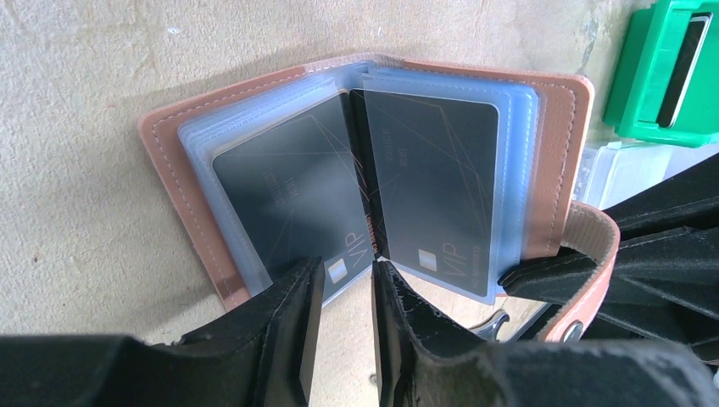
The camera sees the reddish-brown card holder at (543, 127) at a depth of 11.1 cm.
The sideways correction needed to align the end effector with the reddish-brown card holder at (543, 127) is 6.2 cm to the right.
